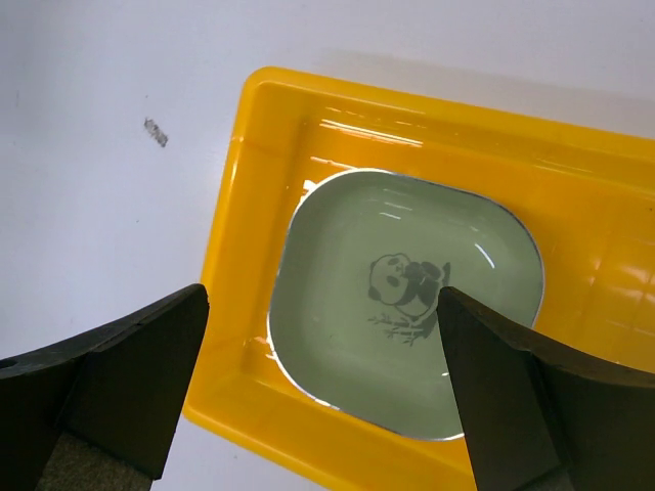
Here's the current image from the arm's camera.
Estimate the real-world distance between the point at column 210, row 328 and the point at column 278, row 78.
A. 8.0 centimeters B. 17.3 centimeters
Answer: B
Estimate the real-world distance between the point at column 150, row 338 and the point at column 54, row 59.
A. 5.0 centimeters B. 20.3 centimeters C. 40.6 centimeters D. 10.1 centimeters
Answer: C
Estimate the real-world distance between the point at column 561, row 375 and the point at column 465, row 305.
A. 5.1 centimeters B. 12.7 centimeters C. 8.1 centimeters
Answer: A
